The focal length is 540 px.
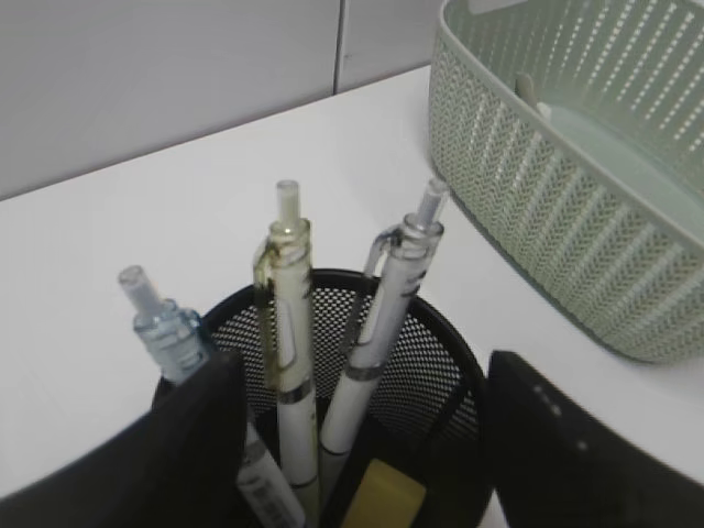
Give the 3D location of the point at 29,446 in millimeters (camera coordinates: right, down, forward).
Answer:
(-125, 78, 210)

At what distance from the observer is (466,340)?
0.258 meters

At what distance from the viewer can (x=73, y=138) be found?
280 mm

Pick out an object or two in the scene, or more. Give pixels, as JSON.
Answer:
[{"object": "yellow eraser", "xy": [385, 495]}, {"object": "black mesh pen holder", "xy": [435, 352]}]

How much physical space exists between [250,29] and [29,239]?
0.156 m

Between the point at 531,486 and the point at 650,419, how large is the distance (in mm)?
185

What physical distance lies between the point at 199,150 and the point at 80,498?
0.270 meters

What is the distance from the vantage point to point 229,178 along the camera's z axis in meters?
0.304

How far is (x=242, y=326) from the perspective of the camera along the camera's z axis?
0.152 meters

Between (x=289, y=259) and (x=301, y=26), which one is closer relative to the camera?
(x=289, y=259)

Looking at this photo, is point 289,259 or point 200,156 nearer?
point 289,259

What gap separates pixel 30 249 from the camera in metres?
0.265

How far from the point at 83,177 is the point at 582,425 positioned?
0.284m

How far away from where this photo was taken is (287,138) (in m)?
0.331

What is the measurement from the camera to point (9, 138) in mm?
261

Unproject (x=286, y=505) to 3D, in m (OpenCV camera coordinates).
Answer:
(-0.018, 0.072, 0.150)

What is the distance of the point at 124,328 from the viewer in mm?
244

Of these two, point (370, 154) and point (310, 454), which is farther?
point (370, 154)
